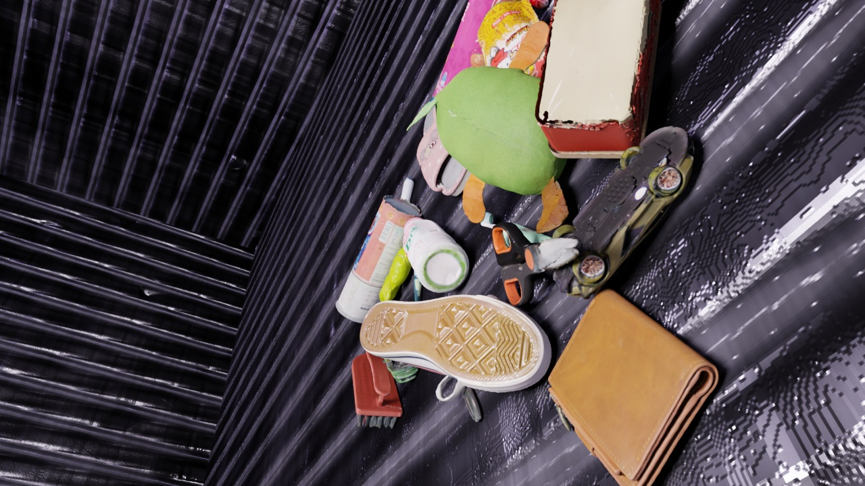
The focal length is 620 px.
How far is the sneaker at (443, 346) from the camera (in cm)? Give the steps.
Edge pixels: (365, 350), (546, 334)
Real size across the view: about 19.0 cm
Apparent size = sqrt((546 - 365)^2 + (350 - 334)^2) = 182 px
Depth = focal length * real size / apparent size = 620 * 19.0 / 182 = 64.7 cm
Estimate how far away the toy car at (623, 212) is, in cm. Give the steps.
Edge pixels: (686, 130), (560, 288)
Real size across the view: about 16.2 cm
Apparent size = sqrt((686 - 560)^2 + (288 - 130)^2) = 202 px
Depth = focal length * real size / apparent size = 620 * 16.2 / 202 = 49.7 cm
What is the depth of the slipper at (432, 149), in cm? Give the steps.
Edge pixels: (424, 118), (462, 190)
Real size across the view: about 12.7 cm
Apparent size = sqrt((462 - 424)^2 + (190 - 118)^2) = 81 px
Depth = focal length * real size / apparent size = 620 * 12.7 / 81 = 97.2 cm
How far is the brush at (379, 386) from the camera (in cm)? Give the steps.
Edge pixels: (369, 353), (377, 427)
Real size across the view: about 10.7 cm
Apparent size = sqrt((377 - 369)^2 + (427 - 353)^2) = 74 px
Depth = focal length * real size / apparent size = 620 * 10.7 / 74 = 89.6 cm
